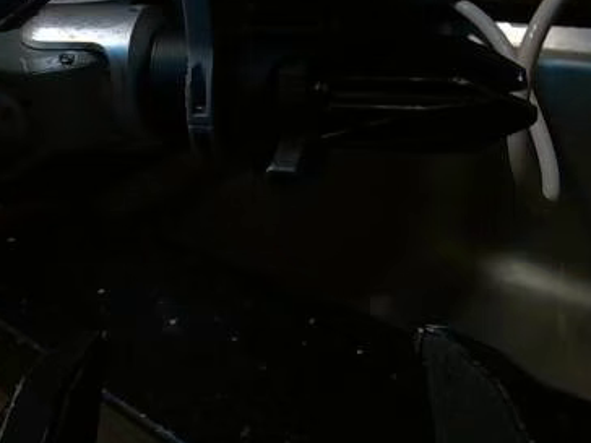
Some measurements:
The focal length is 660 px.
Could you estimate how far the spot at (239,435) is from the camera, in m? about 0.149 meters
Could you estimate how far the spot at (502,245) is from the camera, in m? about 0.557 meters
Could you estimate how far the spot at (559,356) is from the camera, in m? about 0.506 meters
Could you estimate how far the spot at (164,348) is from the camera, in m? about 0.181 meters
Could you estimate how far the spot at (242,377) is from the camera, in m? about 0.168 meters
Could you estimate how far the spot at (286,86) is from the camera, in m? about 0.216 meters
